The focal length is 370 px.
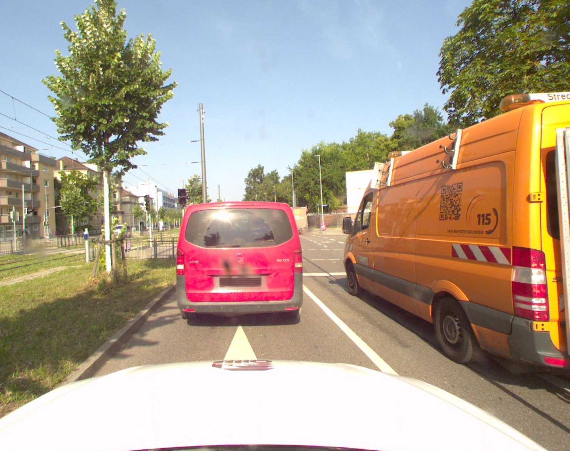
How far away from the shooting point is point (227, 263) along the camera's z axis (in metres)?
5.04

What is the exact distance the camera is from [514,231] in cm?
340

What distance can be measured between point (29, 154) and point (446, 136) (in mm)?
78225

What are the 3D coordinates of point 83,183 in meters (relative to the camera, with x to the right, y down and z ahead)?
(-41.88, -8.46, 71.06)

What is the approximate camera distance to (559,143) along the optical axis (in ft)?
10.2

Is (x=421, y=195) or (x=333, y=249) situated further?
(x=333, y=249)

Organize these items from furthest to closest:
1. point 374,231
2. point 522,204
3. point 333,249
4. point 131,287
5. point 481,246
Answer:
point 333,249
point 131,287
point 374,231
point 481,246
point 522,204

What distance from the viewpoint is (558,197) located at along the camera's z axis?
3200 mm

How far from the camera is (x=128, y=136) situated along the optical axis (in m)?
7.76

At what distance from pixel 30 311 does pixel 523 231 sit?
22.6 feet

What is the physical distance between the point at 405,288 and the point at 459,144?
1999mm

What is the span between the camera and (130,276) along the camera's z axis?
892 cm

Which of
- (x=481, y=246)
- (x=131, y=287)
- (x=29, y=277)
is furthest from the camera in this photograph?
(x=29, y=277)

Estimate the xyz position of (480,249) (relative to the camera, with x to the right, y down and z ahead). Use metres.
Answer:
(1.86, 0.23, 3.87)

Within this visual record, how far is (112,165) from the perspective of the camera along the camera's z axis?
7815mm

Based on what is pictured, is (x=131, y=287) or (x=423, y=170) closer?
(x=423, y=170)

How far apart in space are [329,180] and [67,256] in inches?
2310

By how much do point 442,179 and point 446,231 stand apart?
0.61 meters

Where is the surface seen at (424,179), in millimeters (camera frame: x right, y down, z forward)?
(1738, -586, 4985)

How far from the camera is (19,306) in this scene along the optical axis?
19.6 ft

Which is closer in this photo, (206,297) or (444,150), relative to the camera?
(444,150)

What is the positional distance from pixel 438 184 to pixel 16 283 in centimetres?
1020

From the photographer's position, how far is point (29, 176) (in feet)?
197
